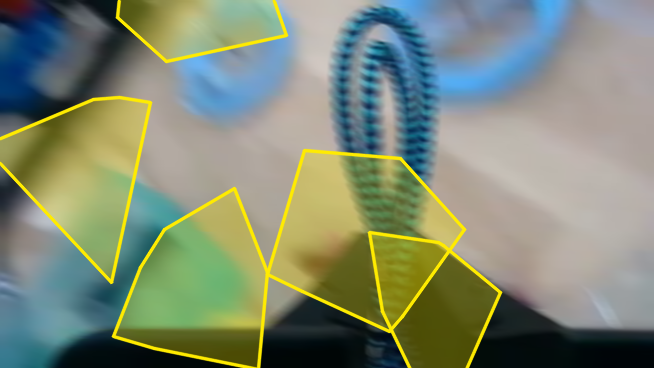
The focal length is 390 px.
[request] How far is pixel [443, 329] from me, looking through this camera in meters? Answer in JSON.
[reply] {"answer_m": 0.066}
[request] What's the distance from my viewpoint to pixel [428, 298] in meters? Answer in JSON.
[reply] {"answer_m": 0.073}
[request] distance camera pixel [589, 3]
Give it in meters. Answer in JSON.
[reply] {"answer_m": 0.275}
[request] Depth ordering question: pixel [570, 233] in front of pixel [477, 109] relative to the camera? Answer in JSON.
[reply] {"answer": true}
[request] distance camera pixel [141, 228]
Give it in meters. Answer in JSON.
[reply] {"answer_m": 0.436}
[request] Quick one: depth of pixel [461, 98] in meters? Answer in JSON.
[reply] {"answer_m": 0.302}
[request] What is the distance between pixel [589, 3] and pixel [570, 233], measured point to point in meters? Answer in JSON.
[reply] {"answer_m": 0.173}
